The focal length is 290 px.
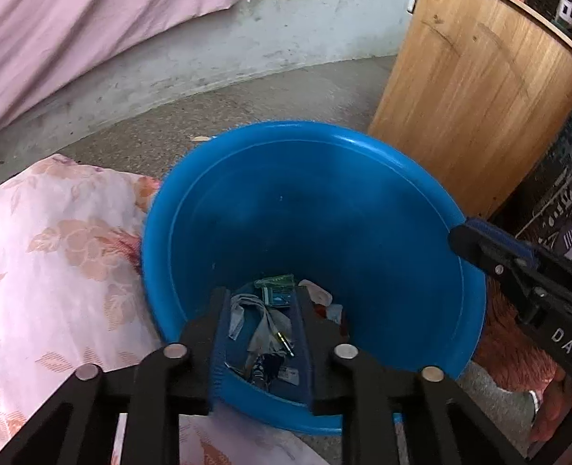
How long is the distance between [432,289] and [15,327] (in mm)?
308

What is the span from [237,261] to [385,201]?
198 millimetres

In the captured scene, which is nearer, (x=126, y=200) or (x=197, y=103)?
(x=126, y=200)

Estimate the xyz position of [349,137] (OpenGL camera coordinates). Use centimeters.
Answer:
(6.5, 9.5, -28.0)

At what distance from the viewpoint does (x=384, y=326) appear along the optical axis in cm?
31.4

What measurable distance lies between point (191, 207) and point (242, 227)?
109 mm

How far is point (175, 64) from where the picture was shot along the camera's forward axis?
0.888m

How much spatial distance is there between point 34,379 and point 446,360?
0.236 metres

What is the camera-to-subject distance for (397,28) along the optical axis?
1.646 meters

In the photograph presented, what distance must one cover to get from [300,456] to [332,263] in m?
0.284

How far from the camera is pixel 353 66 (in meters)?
1.535

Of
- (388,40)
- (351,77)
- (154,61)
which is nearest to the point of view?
(154,61)

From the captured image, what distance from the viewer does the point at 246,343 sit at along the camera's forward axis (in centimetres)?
38.2

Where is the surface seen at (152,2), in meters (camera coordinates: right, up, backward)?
(-0.368, 0.668, -0.585)

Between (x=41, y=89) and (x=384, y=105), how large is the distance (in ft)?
3.081

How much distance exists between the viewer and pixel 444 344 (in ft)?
0.601

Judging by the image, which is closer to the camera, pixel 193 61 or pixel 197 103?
pixel 193 61

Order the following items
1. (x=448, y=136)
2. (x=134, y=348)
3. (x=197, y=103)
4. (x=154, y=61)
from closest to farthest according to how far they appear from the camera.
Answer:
1. (x=134, y=348)
2. (x=448, y=136)
3. (x=154, y=61)
4. (x=197, y=103)

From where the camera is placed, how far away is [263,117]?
1.045 m

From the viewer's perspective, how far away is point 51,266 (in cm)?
11.6

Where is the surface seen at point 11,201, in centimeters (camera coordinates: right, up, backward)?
(-18.3, 1.9, -13.0)

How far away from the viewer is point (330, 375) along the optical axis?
7.2cm
